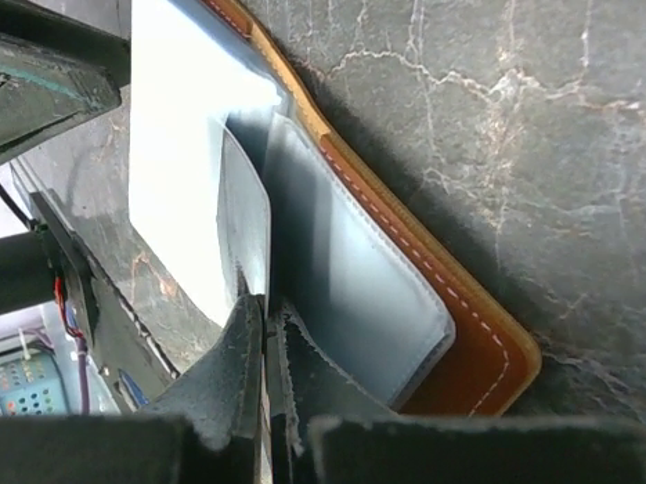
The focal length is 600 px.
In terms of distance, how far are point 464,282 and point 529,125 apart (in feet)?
0.089

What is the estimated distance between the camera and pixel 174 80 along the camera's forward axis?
16.4 cm

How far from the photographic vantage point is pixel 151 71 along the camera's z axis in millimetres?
173

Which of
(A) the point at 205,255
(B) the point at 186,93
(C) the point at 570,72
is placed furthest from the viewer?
(A) the point at 205,255

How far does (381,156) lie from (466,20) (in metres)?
0.032

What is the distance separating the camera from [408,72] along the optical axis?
106 mm

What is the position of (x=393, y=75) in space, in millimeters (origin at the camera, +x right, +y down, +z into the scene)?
(13, -30, 110)

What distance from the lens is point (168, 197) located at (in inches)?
7.46

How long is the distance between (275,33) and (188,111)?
0.124ft

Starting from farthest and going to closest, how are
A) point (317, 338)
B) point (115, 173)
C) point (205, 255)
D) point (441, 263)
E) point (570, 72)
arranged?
point (115, 173) > point (205, 255) > point (317, 338) > point (441, 263) > point (570, 72)

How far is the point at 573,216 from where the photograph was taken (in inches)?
3.41

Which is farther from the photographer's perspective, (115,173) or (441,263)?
(115,173)

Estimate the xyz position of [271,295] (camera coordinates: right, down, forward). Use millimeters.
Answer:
(-12, 13, 141)

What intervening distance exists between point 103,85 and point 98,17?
8.5 centimetres

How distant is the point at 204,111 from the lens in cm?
15.6

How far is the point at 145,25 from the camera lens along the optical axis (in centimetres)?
16.7

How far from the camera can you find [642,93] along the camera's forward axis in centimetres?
7.5

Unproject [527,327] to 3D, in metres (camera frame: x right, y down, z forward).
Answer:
(0.032, 0.014, 0.098)

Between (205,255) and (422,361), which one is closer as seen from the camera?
(422,361)

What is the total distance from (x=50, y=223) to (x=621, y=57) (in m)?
0.493

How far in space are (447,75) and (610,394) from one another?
0.178ft

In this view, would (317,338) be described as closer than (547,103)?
No

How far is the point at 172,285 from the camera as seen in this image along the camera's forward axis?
258mm
